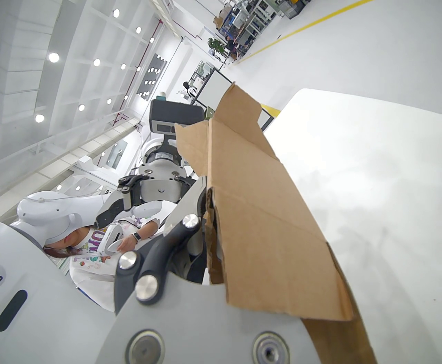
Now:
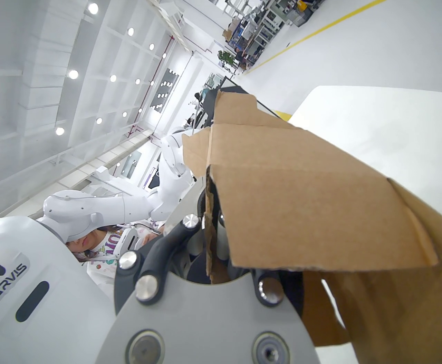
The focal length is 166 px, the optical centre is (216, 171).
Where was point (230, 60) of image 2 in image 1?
[220, 49]
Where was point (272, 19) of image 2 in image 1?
[264, 9]
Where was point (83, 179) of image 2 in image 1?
[65, 169]
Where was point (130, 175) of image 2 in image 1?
[116, 165]
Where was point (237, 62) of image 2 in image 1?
[227, 51]
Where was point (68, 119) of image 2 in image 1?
[48, 106]
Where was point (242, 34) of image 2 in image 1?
[233, 22]
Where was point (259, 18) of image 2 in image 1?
[251, 7]
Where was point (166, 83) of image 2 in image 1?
[154, 69]
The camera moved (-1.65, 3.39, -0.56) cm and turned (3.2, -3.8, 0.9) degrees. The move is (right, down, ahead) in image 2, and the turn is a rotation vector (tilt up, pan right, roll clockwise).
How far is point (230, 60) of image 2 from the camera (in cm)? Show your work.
Same point in image 1: (220, 49)
Lens distortion: small
Corrected for the turn = (220, 49) rotated by (-3.2, 3.8, -0.9) degrees = (229, 62)
Parallax in y = 62 - 60 = 2 px, too small to triangulate
Estimated depth ≈ 481.3 cm
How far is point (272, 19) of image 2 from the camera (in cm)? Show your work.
Same point in image 1: (264, 9)
Lens distortion: too large to triangulate
Estimated depth ≈ 365.3 cm
